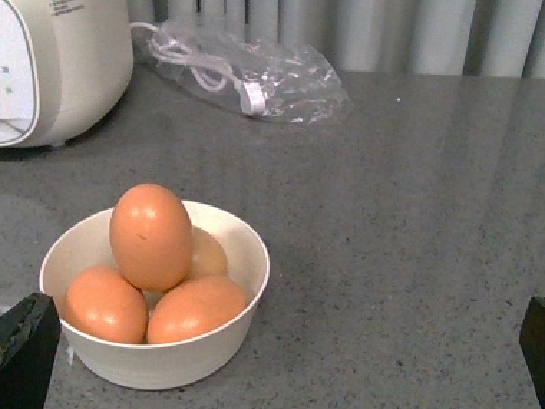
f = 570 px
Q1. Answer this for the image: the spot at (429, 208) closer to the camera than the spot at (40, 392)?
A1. Nope

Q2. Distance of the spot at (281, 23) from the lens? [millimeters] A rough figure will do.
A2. Roughly 689 millimetres

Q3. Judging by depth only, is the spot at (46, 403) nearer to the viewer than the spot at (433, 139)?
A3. Yep

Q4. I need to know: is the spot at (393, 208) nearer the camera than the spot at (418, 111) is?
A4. Yep

